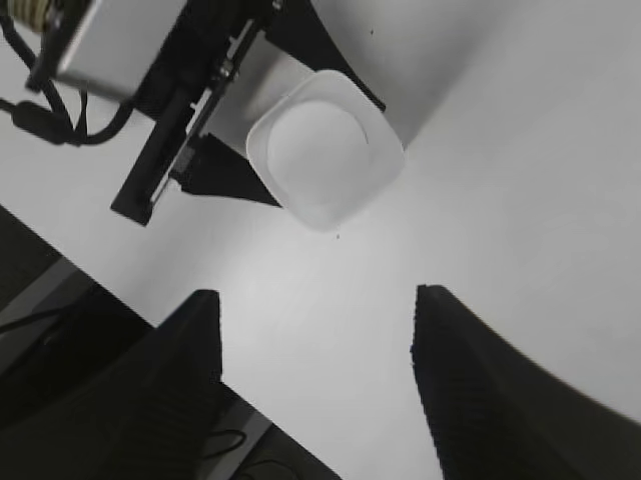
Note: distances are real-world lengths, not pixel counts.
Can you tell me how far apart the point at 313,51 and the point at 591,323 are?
0.233 meters

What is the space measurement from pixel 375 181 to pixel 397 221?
101 mm

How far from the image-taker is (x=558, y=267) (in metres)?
0.299

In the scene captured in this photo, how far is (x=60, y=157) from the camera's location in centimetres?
31.5

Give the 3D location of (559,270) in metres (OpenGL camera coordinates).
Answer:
(0.143, -0.029, -0.299)

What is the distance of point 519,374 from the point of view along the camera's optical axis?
0.263 feet

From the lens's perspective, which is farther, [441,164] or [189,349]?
[441,164]

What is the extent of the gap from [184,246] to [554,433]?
278mm

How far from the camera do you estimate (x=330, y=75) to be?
0.675 ft

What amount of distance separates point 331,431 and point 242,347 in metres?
0.082

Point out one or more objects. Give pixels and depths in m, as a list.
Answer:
- cap (323, 140): 0.176 m

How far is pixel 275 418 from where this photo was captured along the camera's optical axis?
332 mm

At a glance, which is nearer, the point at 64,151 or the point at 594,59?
the point at 594,59

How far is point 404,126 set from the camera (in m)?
0.288

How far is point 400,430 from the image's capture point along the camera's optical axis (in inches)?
12.85

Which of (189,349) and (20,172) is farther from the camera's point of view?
(20,172)

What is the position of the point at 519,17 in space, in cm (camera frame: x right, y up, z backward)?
(10.8, 11.3, -27.2)

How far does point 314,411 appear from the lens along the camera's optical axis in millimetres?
328
